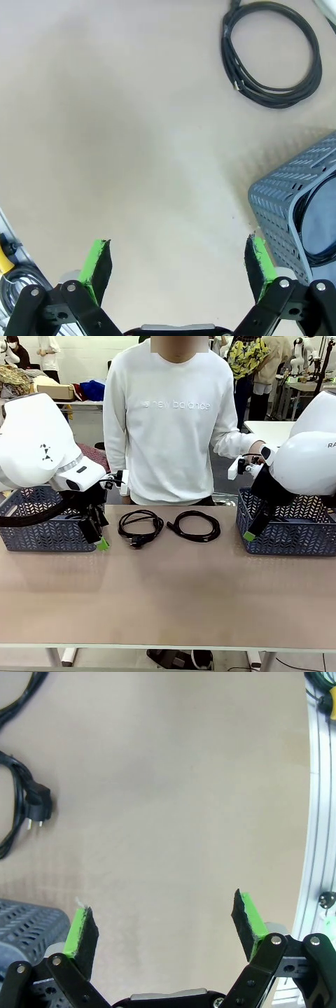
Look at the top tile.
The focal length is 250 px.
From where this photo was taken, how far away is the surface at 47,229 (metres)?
about 0.311 metres
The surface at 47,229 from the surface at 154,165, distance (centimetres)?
about 17.0 centimetres
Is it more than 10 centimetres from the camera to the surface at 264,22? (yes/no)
yes
